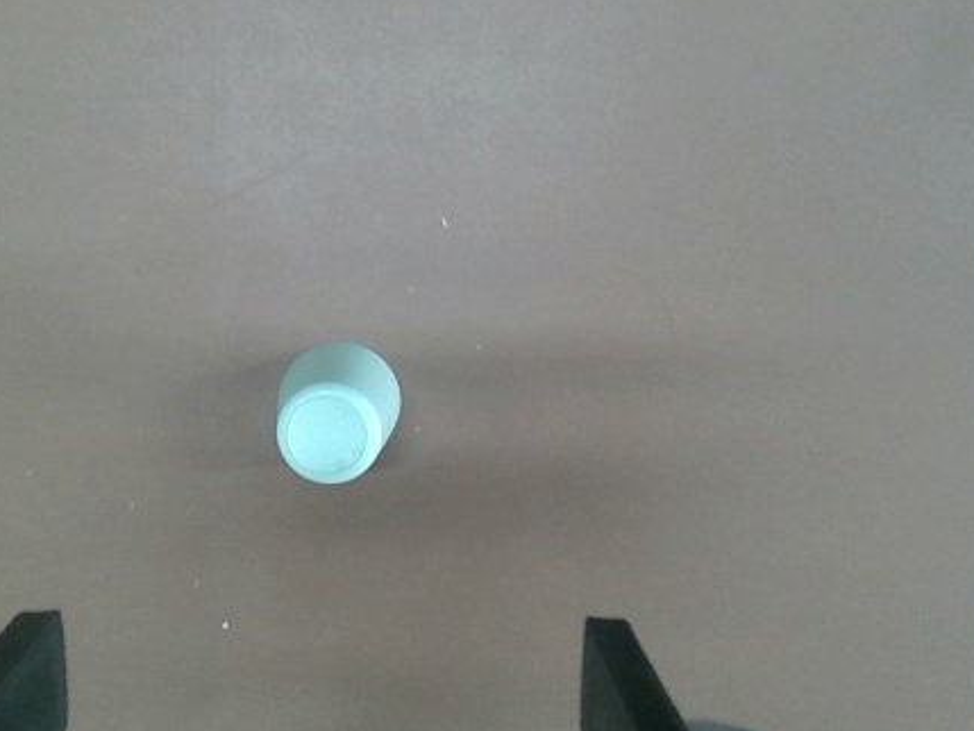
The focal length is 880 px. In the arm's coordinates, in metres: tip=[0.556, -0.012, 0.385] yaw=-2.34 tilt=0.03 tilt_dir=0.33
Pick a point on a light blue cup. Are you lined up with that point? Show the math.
Light blue cup: pixel (337, 389)
Spot straight below the gripper: (384, 351)
Gap right in the image ≈ -0.023 m
Gap up in the image ≈ -0.007 m
Image right, in the arm's axes = (cos(yaw), sin(yaw)) = (cos(-2.34), sin(-2.34)) = (-0.696, -0.718)
Image up, in the arm's axes = (-sin(yaw), cos(yaw)) = (0.718, -0.696)
Move = gap right × image right + gap up × image up = -0.023 × (-0.696, -0.718) + (-0.007) × (0.718, -0.696) = (0.011, 0.021) m
New position = tip + move = (0.556, -0.012) + (0.011, 0.021) = (0.567, 0.009) m
Distance to move = √(0.011² + 0.021²) = 0.024 m
Lined up (within 0.02 m)? 0.024 ≥ 0.02, so no
